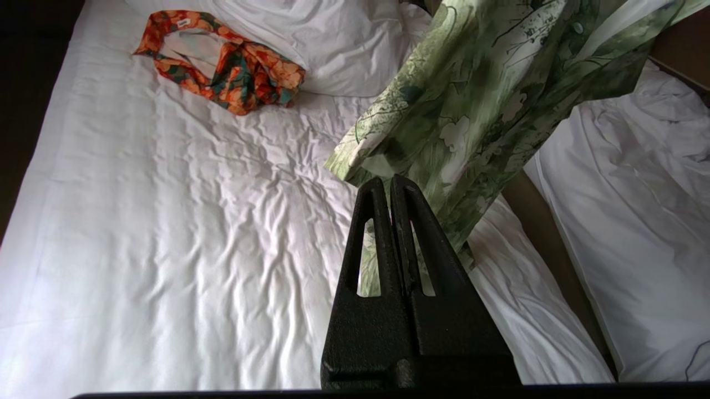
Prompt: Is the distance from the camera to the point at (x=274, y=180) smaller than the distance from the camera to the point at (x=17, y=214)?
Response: no

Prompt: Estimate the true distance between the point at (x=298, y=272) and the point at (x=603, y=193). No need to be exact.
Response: Roughly 121 cm in a straight line.

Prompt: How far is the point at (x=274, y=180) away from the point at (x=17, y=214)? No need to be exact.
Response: roughly 47 cm

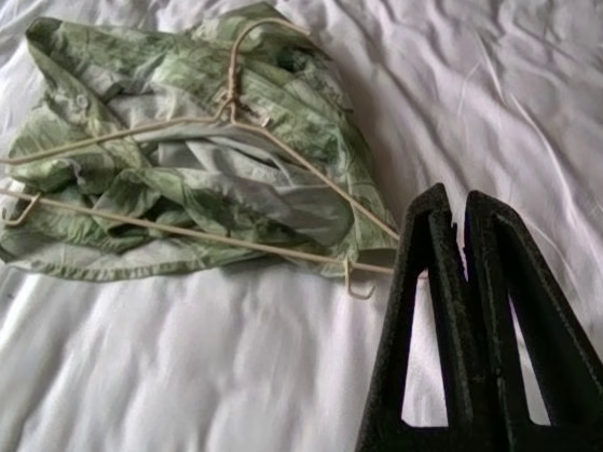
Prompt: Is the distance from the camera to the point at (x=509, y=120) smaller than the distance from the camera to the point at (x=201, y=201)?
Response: no

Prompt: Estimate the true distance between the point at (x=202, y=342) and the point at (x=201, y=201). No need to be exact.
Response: Roughly 11 cm in a straight line.

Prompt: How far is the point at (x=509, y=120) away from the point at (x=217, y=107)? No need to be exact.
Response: roughly 28 cm

